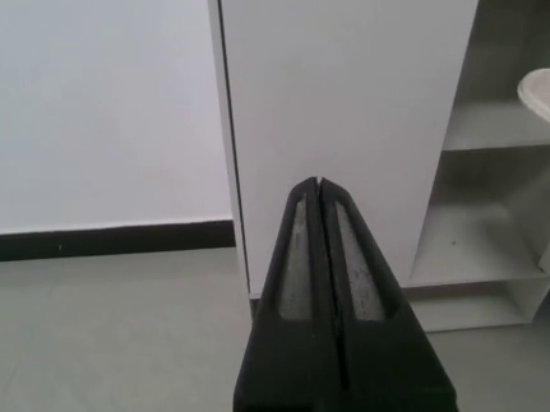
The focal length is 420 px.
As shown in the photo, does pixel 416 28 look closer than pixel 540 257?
Yes

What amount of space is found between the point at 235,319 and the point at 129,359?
7.60 inches

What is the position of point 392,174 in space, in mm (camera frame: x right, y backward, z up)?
(143, -504, 39)

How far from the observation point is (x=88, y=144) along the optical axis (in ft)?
2.416

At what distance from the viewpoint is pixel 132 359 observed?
0.713 m

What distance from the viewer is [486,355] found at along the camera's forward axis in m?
0.715

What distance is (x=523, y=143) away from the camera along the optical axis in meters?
0.578

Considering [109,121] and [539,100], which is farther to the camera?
[109,121]

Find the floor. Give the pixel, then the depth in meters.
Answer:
(69, 333), 0.750 meters

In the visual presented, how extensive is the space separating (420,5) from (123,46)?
46.0 cm

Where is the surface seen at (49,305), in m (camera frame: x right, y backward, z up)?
(-0.433, -0.791, -0.191)

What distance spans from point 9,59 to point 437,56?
629 mm

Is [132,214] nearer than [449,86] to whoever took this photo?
No

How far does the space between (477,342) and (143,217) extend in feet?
2.214

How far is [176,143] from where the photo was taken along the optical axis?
74.6 centimetres

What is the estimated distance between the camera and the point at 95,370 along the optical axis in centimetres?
70.0

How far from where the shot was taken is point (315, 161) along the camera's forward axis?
1.592 feet

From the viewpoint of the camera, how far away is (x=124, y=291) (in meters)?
0.810
